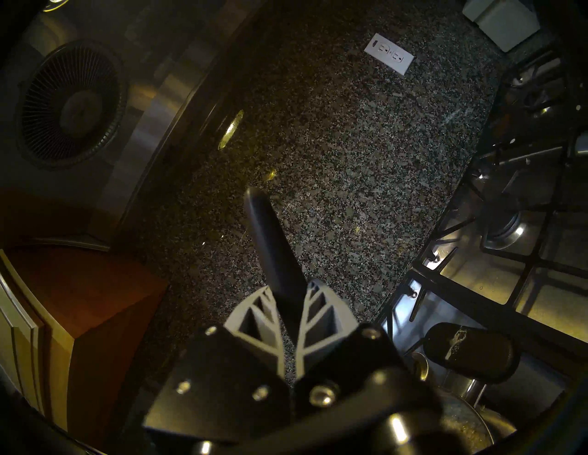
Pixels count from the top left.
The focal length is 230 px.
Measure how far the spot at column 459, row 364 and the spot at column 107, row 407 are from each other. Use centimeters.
about 85.6 centimeters
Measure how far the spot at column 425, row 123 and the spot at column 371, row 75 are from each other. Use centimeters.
about 17.2 centimeters
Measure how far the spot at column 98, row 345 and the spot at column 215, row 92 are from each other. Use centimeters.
about 54.9 centimeters
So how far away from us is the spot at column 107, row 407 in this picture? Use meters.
about 0.478 meters
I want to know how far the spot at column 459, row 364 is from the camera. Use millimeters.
about 132 millimeters
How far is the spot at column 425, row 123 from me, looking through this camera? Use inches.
about 19.1 inches
